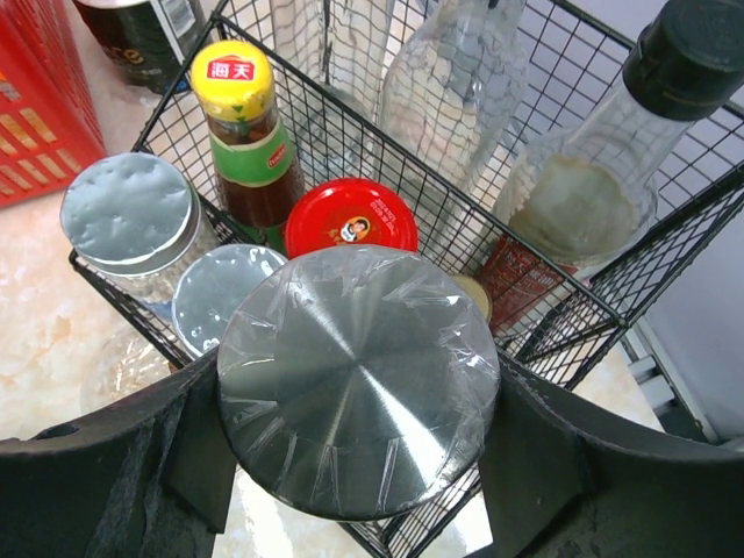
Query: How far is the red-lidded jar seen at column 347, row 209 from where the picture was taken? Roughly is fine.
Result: 9 inches.
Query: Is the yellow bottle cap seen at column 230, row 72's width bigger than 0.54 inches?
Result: Yes.
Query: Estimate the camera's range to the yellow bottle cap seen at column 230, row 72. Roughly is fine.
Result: 7 inches.
